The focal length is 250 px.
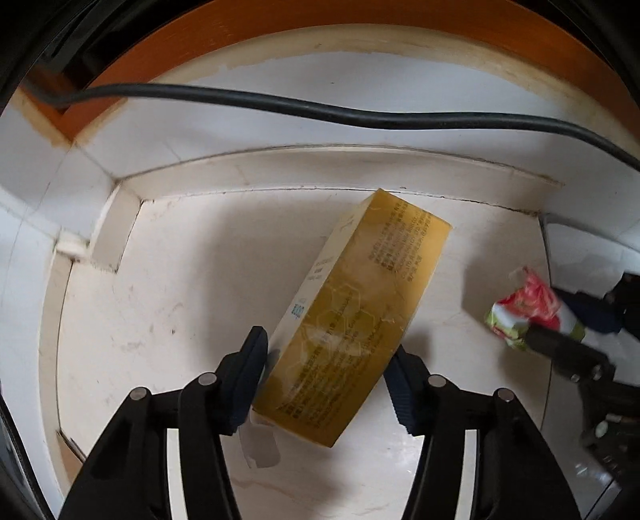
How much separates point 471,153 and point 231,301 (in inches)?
7.27

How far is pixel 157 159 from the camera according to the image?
0.158 metres

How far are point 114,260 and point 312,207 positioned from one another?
0.213 meters

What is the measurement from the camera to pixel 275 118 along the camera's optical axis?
12.1cm

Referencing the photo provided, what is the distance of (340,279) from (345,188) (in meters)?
0.097

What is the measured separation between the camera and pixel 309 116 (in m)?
0.078

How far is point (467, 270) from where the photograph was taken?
141 mm

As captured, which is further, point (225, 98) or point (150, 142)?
point (150, 142)

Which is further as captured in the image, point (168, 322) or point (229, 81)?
point (168, 322)

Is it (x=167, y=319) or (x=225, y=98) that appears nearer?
(x=225, y=98)

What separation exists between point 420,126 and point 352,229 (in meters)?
0.054

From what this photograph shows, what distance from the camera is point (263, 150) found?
0.489 ft

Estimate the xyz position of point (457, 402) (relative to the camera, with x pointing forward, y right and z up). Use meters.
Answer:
(0.063, 0.045, -0.043)

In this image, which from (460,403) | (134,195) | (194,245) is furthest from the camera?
(134,195)

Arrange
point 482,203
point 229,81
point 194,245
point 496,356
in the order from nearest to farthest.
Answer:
1. point 229,81
2. point 496,356
3. point 482,203
4. point 194,245

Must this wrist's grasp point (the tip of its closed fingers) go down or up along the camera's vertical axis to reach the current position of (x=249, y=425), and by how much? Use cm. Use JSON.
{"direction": "down", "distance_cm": 6.6}

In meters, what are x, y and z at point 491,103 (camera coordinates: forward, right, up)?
(0.076, 0.083, 0.081)

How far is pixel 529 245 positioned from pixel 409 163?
0.377 ft

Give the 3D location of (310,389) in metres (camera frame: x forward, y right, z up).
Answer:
(0.088, -0.003, -0.046)

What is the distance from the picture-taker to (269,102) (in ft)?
0.239

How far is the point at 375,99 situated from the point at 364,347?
11.4 cm

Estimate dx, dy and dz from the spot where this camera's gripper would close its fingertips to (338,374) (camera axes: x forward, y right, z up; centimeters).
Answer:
(-4.2, 0.8, -0.5)

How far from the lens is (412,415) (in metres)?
0.067

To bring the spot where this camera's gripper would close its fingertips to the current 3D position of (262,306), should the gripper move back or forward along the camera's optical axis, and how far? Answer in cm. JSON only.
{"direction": "forward", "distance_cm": 2.7}

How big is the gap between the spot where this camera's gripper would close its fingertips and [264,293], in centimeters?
5.1

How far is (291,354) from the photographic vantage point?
9.2cm

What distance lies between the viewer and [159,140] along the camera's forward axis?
137 millimetres
